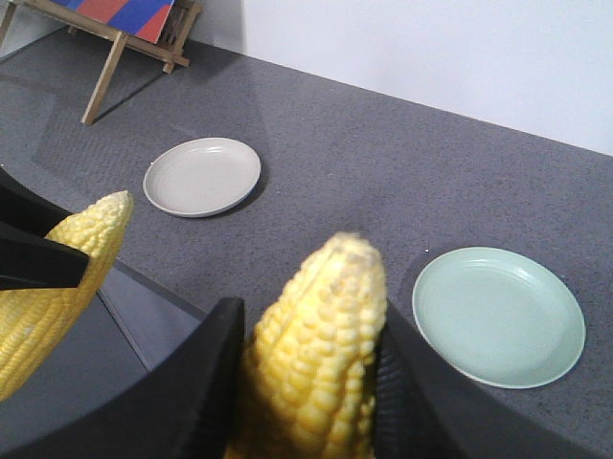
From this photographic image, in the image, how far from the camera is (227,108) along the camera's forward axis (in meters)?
0.966

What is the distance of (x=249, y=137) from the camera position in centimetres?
89.3

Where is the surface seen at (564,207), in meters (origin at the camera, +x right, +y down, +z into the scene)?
(0.383, -0.009, 0.713)

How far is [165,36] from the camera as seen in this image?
1.070 metres

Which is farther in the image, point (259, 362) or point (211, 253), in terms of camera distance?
point (211, 253)

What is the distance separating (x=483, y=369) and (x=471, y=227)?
0.229 metres

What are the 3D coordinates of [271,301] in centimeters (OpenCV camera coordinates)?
(-4.6, 11.7, 62.9)

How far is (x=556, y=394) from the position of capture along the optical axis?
52.2 cm

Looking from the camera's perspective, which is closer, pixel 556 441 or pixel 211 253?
pixel 556 441

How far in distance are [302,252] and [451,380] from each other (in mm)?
603

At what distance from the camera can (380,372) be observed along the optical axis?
99mm

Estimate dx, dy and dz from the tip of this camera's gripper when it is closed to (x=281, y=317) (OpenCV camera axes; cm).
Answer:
(-0.6, -0.7, -1.7)

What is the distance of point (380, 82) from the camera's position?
0.957 meters

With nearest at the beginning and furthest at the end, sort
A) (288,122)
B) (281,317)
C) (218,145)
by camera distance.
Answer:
(281,317)
(218,145)
(288,122)

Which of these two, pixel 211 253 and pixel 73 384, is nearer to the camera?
pixel 211 253

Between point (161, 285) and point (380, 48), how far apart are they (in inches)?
23.26

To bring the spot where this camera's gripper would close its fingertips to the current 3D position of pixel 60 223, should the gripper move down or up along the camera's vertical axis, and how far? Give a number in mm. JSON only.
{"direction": "up", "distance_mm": 24}

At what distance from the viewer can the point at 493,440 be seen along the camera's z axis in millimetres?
64

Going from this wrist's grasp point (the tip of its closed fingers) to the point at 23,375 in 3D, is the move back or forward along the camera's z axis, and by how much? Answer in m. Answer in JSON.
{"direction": "forward", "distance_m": 0.158}

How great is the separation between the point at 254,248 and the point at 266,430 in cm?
60.4

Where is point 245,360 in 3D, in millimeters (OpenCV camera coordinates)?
(-13, 31, 101)

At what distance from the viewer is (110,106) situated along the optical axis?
998mm

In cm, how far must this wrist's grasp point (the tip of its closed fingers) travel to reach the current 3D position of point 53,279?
19.5

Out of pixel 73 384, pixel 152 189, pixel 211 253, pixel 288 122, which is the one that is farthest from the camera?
pixel 73 384

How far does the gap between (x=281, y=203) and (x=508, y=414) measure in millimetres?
695

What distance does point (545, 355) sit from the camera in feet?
1.780

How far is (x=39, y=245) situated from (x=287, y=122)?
70.3cm
